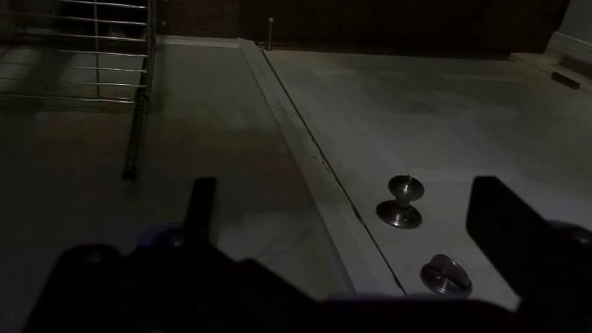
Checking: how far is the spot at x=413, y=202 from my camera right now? 30.1 inches
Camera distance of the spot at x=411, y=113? 43.9 inches
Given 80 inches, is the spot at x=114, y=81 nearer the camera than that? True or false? true
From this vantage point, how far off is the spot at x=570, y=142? 42.4 inches
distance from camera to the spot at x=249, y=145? 33.6 inches
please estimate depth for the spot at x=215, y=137 34.1 inches
